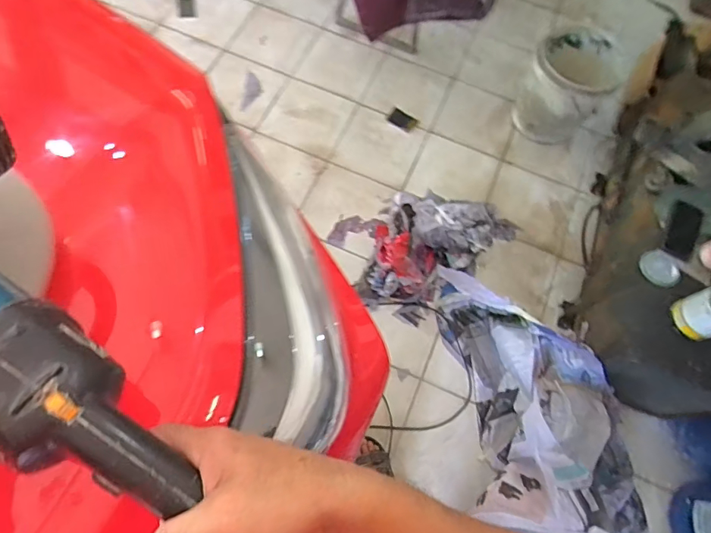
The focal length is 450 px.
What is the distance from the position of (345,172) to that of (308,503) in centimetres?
143.3

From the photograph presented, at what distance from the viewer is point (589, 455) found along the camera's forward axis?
125.6cm

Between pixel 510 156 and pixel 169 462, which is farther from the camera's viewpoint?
pixel 510 156

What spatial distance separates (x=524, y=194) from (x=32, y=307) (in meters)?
1.604

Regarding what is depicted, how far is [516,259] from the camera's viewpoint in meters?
1.535

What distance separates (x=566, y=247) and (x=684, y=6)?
3.434 ft

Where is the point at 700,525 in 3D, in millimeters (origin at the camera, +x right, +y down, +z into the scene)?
(894, 673, 1173)

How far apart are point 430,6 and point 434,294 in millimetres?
893

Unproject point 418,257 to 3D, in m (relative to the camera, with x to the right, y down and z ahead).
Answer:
(0.212, -0.029, 1.520)

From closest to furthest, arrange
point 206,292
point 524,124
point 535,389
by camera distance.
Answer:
point 206,292 < point 535,389 < point 524,124

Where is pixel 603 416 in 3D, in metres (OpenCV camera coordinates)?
(0.697, 0.420, 1.271)

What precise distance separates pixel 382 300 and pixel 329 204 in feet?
1.339

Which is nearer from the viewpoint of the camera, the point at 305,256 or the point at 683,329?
the point at 305,256

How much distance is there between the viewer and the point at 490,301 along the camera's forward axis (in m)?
1.330

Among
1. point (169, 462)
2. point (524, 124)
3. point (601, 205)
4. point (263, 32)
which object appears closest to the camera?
point (169, 462)

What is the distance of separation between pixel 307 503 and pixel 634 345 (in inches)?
43.72

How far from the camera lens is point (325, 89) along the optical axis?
5.761ft

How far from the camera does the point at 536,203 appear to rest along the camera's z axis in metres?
1.625

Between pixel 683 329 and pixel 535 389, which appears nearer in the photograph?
pixel 683 329

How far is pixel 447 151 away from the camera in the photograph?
1682 millimetres

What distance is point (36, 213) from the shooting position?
1.351 feet

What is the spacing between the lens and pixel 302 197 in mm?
1606

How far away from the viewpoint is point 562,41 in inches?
62.52
